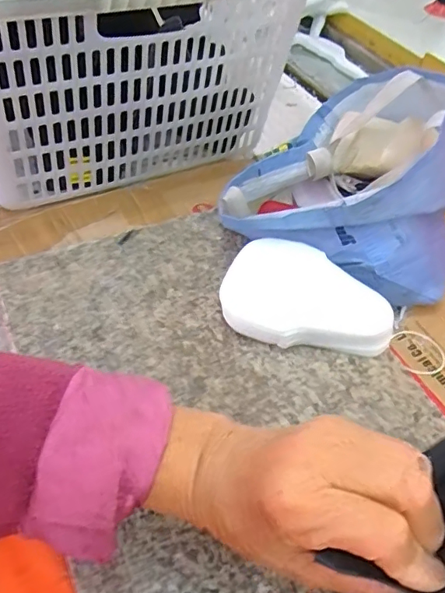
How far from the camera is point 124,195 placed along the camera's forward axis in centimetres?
58.8

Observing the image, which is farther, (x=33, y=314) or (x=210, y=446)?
(x=33, y=314)

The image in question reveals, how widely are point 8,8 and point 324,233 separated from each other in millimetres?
319

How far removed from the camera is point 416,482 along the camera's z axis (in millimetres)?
205

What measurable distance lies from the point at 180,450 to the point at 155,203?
380mm

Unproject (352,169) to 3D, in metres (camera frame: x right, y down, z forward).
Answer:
(0.144, -0.142, 0.577)

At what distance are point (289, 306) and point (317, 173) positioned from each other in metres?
0.166

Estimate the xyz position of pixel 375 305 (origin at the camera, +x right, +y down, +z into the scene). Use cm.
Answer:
(13.0, 0.7, 44.9)

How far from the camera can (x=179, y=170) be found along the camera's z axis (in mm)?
635

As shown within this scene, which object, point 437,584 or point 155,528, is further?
point 155,528

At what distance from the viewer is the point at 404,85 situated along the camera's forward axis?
52.7 centimetres

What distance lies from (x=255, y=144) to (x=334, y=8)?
485 mm

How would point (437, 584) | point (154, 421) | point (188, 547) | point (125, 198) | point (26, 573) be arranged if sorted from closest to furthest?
point (437, 584), point (154, 421), point (188, 547), point (26, 573), point (125, 198)

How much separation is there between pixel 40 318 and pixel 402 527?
350mm

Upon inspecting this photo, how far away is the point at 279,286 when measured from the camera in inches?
18.14

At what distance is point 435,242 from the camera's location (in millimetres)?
513

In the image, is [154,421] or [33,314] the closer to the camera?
[154,421]

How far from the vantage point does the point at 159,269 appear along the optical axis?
0.503 meters

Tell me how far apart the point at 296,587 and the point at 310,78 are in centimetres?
74.9

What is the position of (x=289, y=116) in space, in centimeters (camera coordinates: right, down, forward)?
(9.9, -26.7, 76.6)

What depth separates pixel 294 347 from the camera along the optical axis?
0.453 metres

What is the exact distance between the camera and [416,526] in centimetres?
20.9

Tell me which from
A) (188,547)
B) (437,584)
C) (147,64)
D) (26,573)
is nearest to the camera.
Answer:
(437,584)
